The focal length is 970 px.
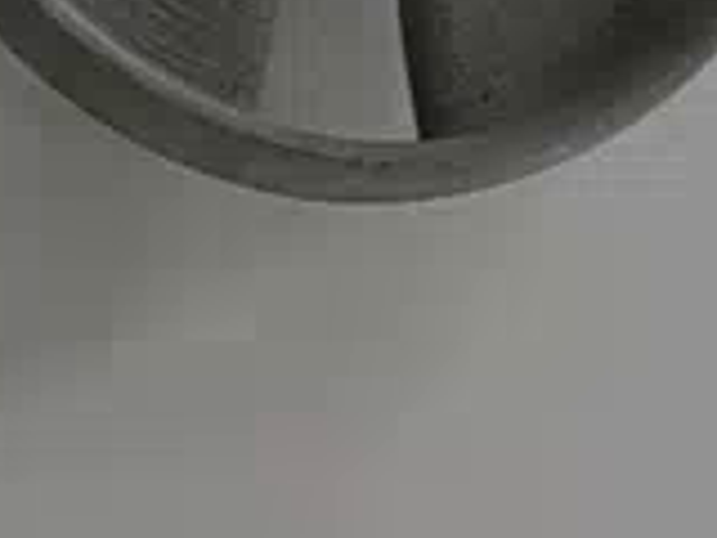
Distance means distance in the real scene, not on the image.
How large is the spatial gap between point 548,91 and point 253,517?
0.18m

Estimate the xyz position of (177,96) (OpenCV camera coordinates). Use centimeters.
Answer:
(-4.6, -4.4, 24.5)

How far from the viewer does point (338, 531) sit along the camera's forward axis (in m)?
0.37

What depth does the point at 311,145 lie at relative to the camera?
0.851 feet

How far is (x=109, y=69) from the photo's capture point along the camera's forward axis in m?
0.24

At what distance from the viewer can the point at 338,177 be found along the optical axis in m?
0.27

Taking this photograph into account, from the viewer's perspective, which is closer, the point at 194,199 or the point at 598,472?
the point at 194,199

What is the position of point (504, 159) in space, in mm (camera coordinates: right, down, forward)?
(38, -30, 286)

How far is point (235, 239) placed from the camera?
1.198ft

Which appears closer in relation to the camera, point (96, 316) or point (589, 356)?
point (96, 316)

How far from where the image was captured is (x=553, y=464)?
388 mm

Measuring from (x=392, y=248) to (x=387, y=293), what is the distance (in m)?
0.02

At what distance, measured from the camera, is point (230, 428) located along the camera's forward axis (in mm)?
360

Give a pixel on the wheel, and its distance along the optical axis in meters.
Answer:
(526, 15), 0.312 meters

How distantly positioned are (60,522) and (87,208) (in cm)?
11.8

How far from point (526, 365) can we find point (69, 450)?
0.576 ft

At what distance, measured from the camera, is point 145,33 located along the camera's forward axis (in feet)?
0.88
